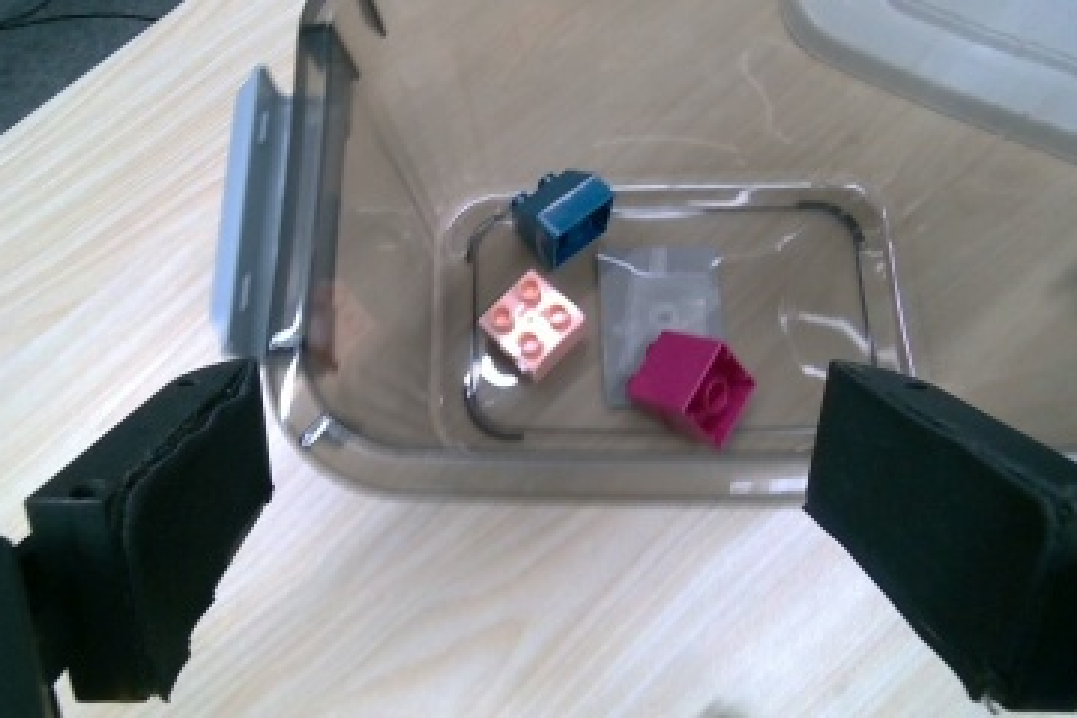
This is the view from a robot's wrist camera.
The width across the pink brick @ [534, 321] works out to 0.034 metres.
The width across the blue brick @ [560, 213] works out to 0.041 metres.
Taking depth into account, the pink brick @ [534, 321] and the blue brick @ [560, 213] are 0.045 metres apart.
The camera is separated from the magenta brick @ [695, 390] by 0.241 metres.
